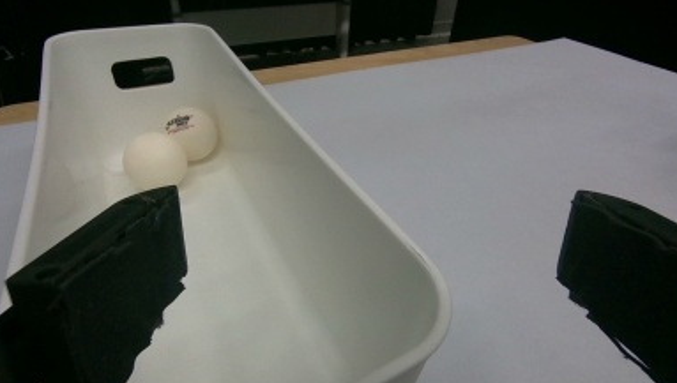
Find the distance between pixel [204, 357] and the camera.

18.0 centimetres

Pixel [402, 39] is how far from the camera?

246.1 centimetres

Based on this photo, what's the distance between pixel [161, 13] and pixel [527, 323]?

190.6 centimetres

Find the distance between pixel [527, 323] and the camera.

20.5 centimetres

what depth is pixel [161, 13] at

166.5 centimetres

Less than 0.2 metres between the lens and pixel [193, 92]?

no

